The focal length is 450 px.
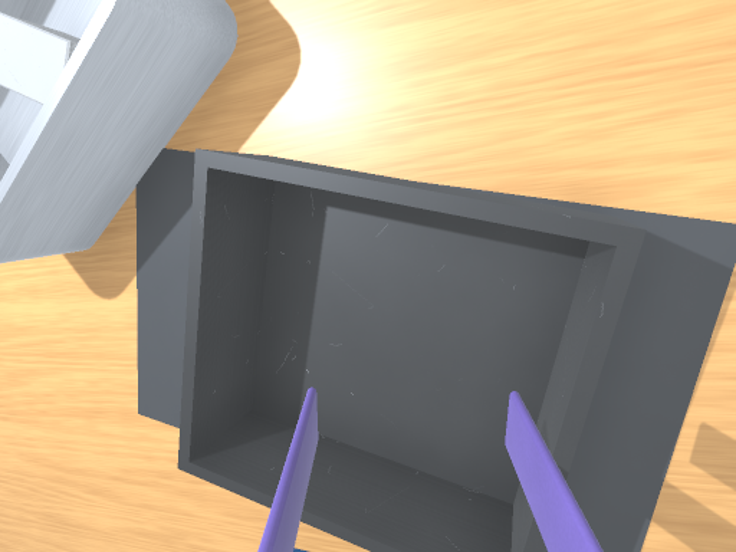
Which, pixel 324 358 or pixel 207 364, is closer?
pixel 207 364

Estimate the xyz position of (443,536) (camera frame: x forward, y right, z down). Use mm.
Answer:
(241, 40, 140)

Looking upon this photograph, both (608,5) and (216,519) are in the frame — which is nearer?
(608,5)

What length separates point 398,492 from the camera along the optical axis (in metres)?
0.268

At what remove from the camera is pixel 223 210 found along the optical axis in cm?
24.1

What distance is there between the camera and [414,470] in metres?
0.289

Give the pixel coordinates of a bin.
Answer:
(390, 344)

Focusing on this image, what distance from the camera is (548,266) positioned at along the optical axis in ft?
0.788

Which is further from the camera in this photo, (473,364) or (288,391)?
(288,391)

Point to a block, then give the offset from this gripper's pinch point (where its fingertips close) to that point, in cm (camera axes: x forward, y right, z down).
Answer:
[32,56], offset (12.2, -21.8, -18.0)

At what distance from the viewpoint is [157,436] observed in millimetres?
369

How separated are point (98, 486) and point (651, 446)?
1.444ft

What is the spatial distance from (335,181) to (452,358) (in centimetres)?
13.0

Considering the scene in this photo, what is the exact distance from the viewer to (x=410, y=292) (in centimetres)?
26.8

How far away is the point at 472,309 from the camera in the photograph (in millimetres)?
258

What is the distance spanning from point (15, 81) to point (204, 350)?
0.687 feet

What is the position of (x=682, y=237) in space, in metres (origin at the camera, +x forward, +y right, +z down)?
(0.220, 0.154, -0.019)

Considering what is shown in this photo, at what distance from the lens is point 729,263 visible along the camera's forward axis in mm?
216

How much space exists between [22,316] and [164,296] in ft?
0.538
